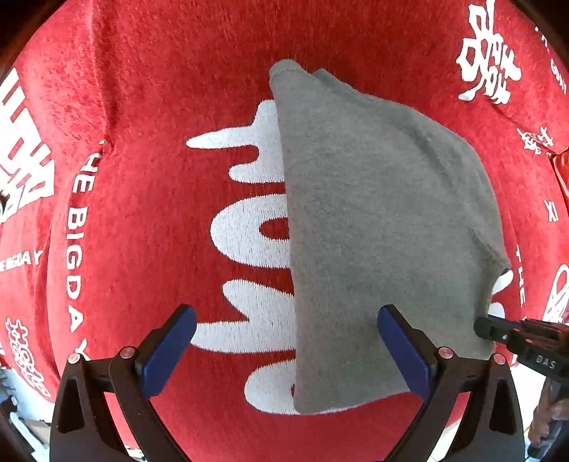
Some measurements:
the small grey fleece garment at 377,227 depth estimate: 12.9 cm
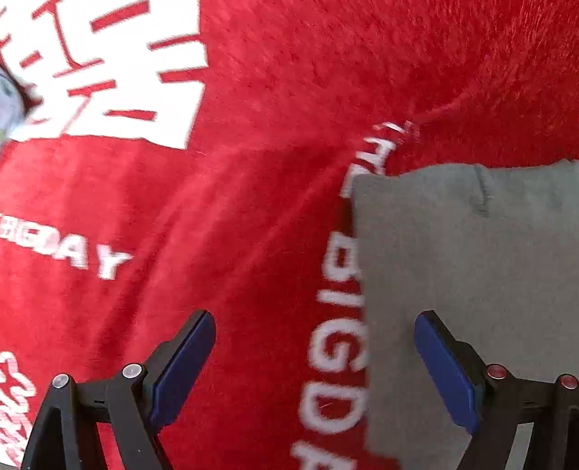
the surface at 497,432 depth estimate: 4.1 cm
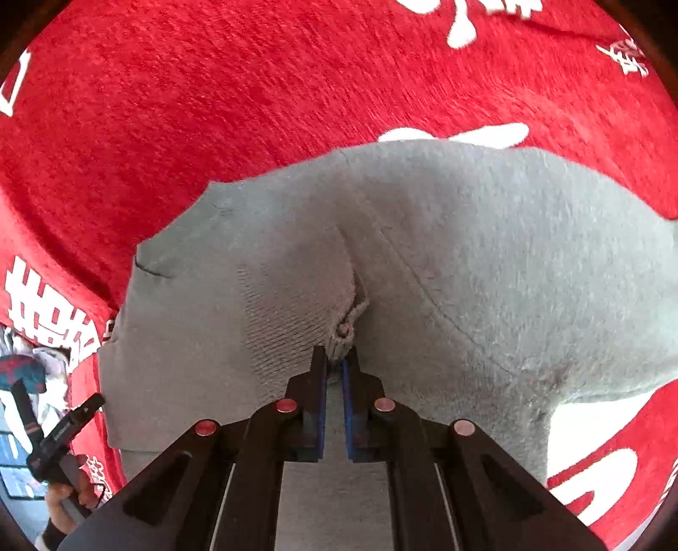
the surface at 372,470 depth estimate: 10.6 cm
